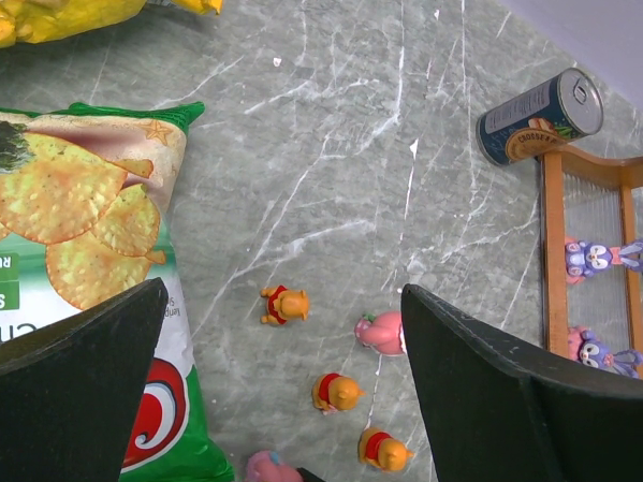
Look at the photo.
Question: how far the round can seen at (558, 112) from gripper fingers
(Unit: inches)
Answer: Approx. 16.4in

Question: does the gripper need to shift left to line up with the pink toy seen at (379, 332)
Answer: No

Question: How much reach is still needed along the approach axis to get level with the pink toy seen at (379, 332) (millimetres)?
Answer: Approx. 86mm

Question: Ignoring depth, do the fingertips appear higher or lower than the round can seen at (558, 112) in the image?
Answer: Lower

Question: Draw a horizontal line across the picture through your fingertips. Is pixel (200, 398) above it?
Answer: No

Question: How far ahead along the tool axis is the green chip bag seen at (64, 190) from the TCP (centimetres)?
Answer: Approx. 8.5cm

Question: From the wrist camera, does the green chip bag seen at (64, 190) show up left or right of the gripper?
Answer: Left

